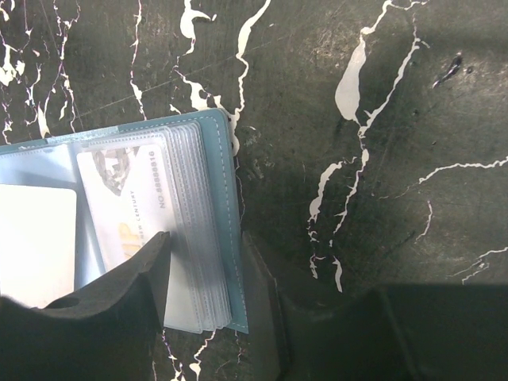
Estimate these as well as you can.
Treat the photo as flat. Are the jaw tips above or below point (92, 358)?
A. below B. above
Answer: B. above
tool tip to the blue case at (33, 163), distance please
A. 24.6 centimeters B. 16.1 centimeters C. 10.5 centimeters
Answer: C. 10.5 centimeters
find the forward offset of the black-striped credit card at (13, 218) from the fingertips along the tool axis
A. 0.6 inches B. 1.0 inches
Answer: A. 0.6 inches
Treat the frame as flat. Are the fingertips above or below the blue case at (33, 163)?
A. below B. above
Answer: A. below
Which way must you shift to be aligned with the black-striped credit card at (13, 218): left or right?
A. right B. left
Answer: B. left
